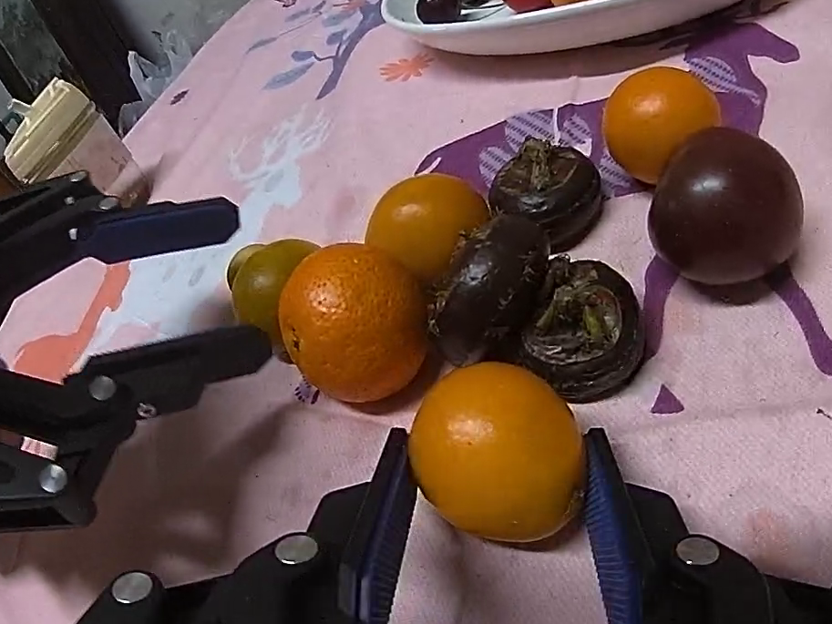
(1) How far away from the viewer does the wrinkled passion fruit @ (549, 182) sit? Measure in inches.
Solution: 6.5 inches, roughly.
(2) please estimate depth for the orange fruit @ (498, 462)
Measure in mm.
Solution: It's 100 millimetres away.
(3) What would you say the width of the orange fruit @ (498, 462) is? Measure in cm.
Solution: It's about 3.5 centimetres across.
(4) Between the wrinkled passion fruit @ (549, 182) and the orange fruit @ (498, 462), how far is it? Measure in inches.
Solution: Best guess: 3.7 inches.
